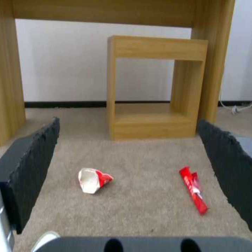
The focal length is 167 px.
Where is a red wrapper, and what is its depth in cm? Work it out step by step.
Position in the image: (194, 194)
Endpoints: (185, 166), (206, 211)
Size in pixels = √((206 − 185)² + (211 − 166)²) = 50 px
Physical size ≈ 20.5 cm
Depth = focal length × physical size / size in pixels = 167 × 20.5 / 50 = 68.5 cm
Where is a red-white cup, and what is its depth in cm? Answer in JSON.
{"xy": [93, 179], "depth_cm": 70.4}
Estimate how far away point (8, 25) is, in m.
1.07
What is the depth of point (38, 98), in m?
1.58
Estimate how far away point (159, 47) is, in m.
1.01
